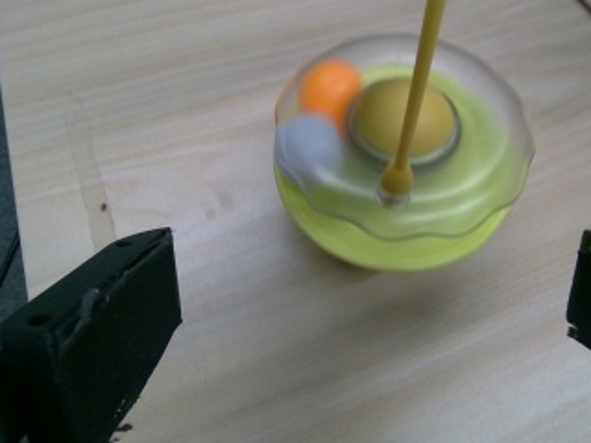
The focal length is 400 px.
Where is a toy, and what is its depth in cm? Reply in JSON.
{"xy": [401, 155], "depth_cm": 10.5}
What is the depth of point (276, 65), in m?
0.210
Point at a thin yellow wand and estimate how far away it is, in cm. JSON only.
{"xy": [420, 87], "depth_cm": 8.8}
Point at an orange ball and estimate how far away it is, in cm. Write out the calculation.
Location: (331, 87)
Opposite edges: (304, 78), (352, 99)
Apparent span = √((352 − 304)² + (99 − 78)²) = 52 px
True span ≈ 1.9 cm
Distance = focal length × true span / apparent span = 400 × 1.9 / 52 = 14.6 cm
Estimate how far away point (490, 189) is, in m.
0.122
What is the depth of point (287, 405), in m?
0.149
